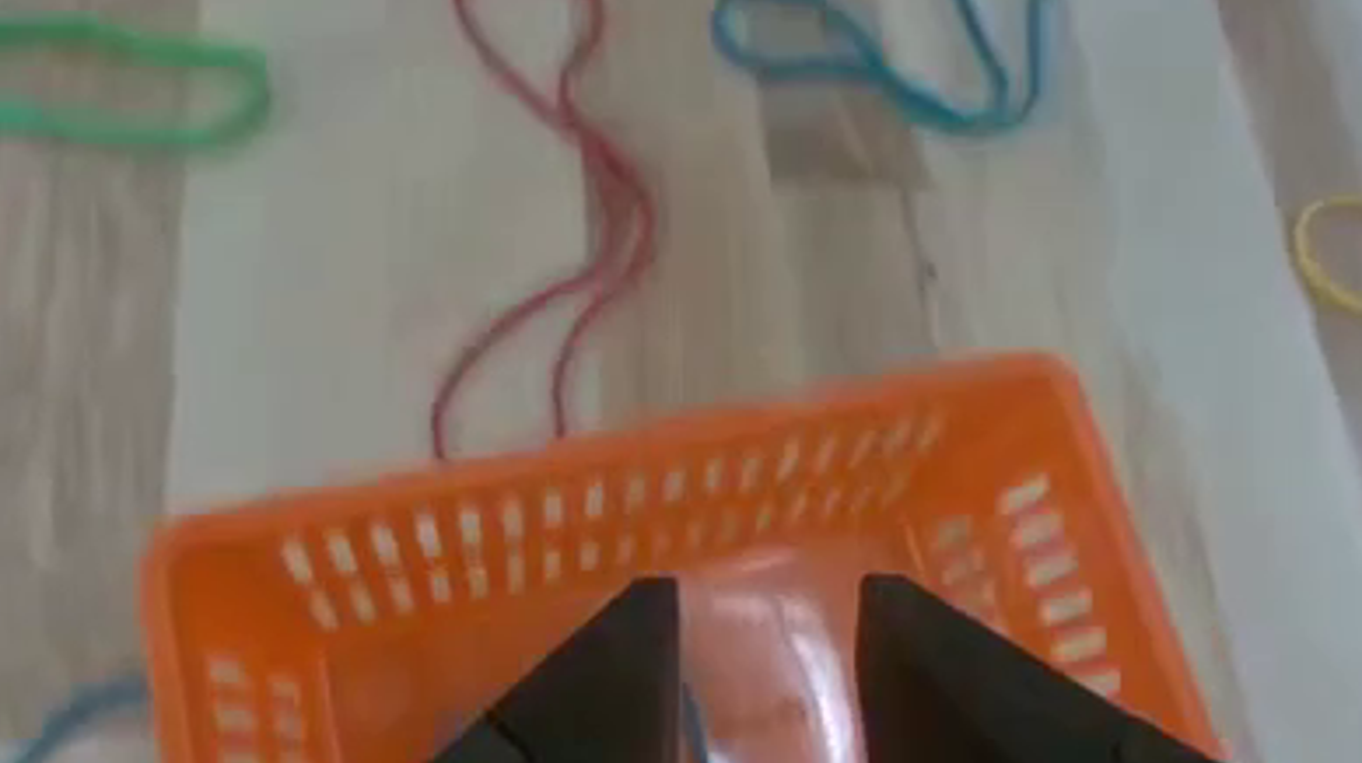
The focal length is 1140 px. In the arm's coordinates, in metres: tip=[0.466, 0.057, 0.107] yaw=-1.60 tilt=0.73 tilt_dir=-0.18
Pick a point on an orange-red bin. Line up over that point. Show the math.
Orange-red bin: pixel (362, 600)
Going straight down, the gripper lands at: (636, 739)
Offset right in the picture ≈ -0.052 m
Offset up in the picture ≈ 0.022 m
Picture right, in the arm's axes = (cos(yaw), sin(yaw)) = (cos(-1.60), sin(-1.60)) = (-0.029, -1.000)
Picture up, in the arm's axes = (-sin(yaw), cos(yaw)) = (1.000, -0.029)
Move = offset right × picture right + offset up × picture up = -0.052 × (-0.029, -1.000) + 0.022 × (1.000, -0.029) = (0.024, 0.051) m
Goal = tip + move = (0.466, 0.057) + (0.024, 0.051) = (0.490, 0.108) m
Length of the move = √(0.024² + 0.051²) = 0.056 m
Lined up before the move (within 0.02 m)? 0.056 ≥ 0.02, so no
